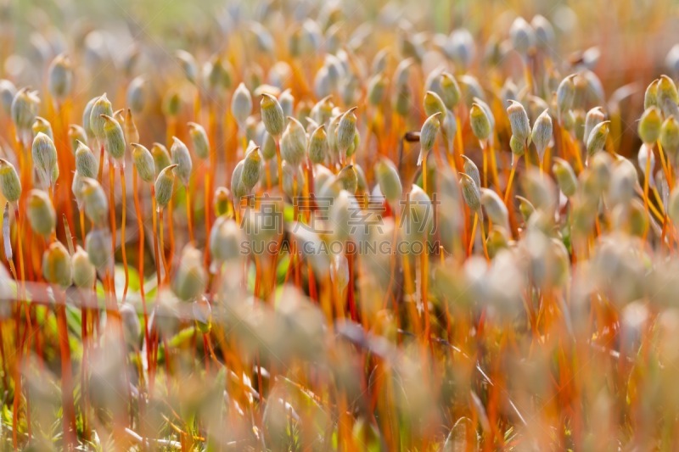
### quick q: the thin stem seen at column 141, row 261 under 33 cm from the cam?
Yep.

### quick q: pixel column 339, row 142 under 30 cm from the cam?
Yep.

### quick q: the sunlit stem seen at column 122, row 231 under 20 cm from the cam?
Yep.

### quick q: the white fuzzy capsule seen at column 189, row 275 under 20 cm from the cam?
Yep.

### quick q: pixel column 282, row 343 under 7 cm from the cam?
Nope.

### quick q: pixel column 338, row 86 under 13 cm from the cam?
Nope.

